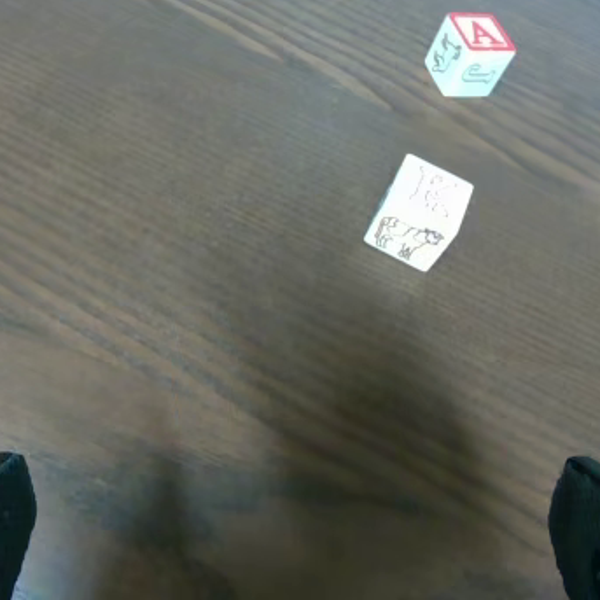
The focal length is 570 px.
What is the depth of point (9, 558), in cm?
8.9
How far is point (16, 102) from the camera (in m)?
0.239
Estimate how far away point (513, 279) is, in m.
0.250
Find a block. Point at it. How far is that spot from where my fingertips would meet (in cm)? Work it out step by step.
Where the fingertips would meet: at (282, 487), depth: about 9.5 cm
Block: at (420, 212), depth: about 21.9 cm
Forward = object depth - fingertip depth = 21.9 - 9.5 = 12.4 cm
Right of the fingertips: about 5.2 cm
Down from the fingertips: about -6.2 cm
Total distance = sqrt(forward^2 + right^2 + down^2) = sqrt(12.4^2 + 5.2^2 + (-6.2)^2) = 14.8 cm
